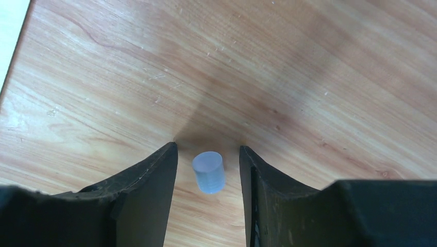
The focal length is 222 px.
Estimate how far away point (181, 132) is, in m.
0.146
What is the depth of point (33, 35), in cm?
11.8
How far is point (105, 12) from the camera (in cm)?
11.0
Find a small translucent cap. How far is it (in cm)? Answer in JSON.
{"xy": [209, 172], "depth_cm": 15.3}
